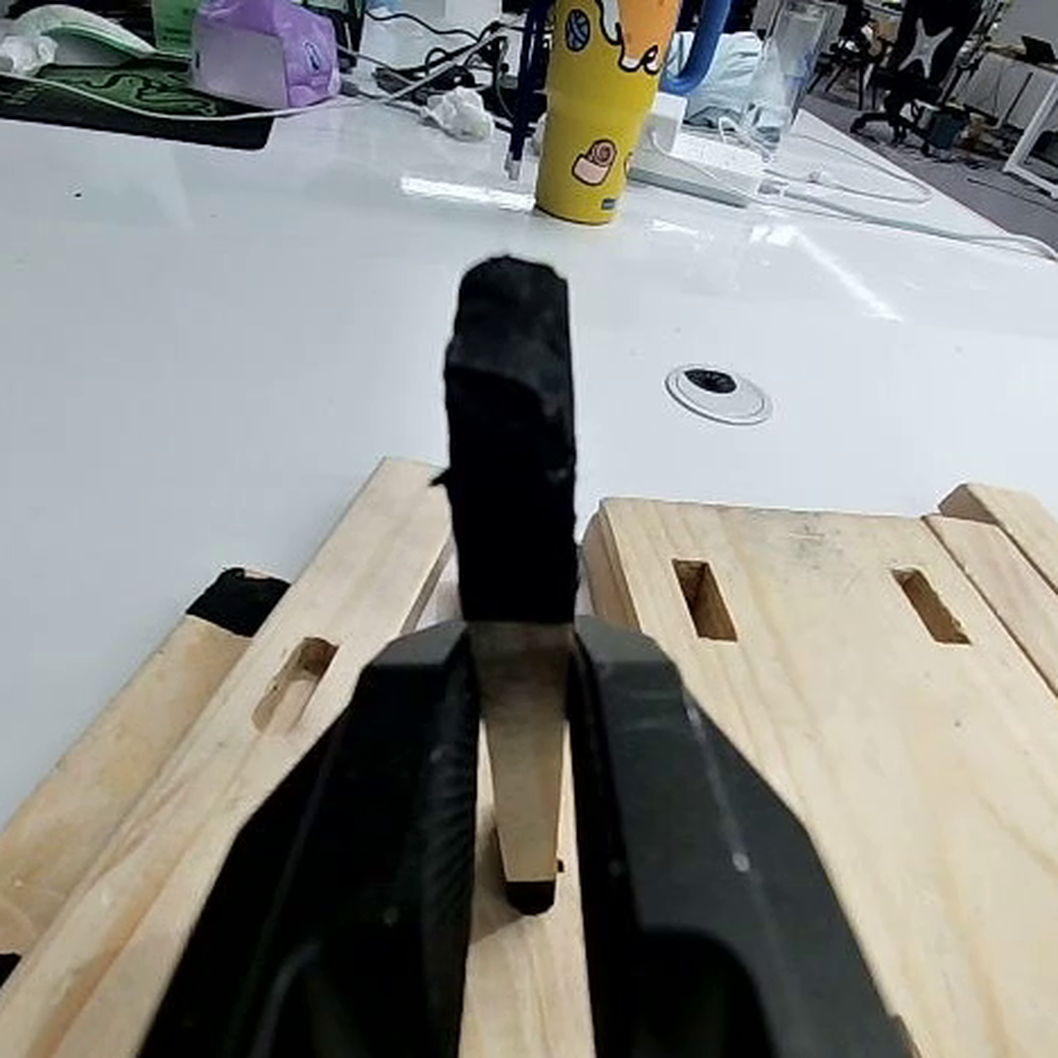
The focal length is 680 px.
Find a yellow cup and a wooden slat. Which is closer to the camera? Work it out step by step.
Yellow cup: pixel (606, 55), depth ≈ 46.6 cm
Wooden slat: pixel (1025, 914), depth ≈ 16.1 cm
Compare the depths: 16.1 < 46.6
Answer: wooden slat
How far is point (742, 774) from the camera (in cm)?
6.6
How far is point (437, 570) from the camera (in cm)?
21.8
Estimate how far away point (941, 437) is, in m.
0.38
